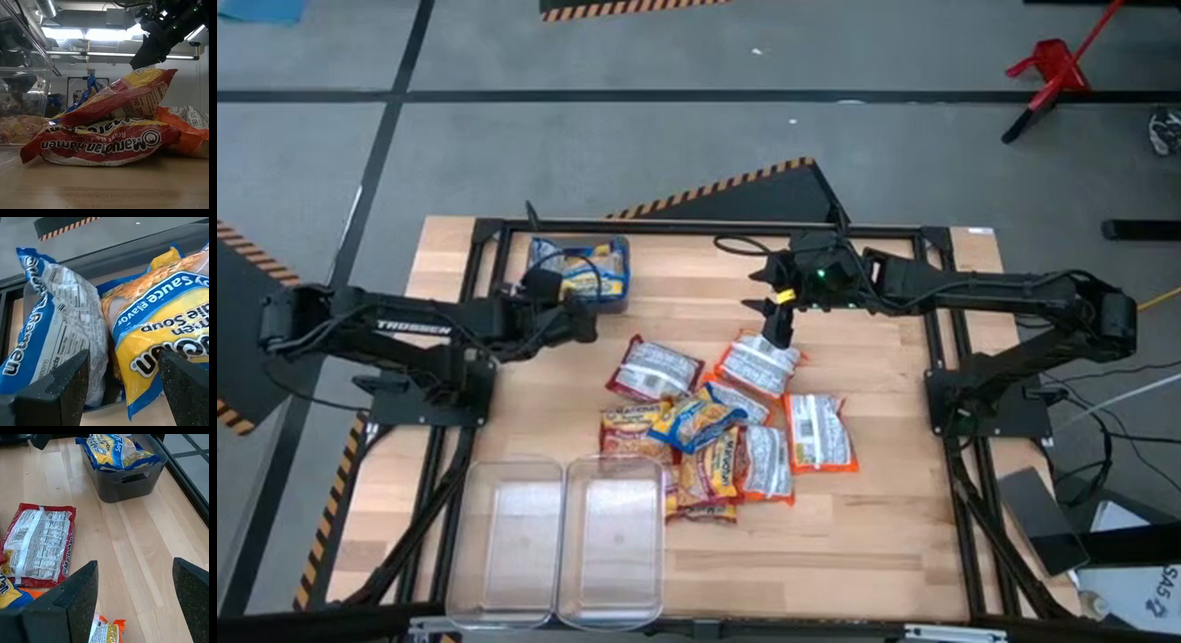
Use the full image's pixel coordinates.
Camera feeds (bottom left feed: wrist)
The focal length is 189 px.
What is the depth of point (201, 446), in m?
2.027
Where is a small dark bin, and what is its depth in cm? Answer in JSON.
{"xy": [125, 479], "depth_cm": 34.2}
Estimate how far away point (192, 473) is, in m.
1.773
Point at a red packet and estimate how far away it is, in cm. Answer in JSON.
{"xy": [42, 541], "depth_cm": 29.6}
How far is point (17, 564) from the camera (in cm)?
27.7
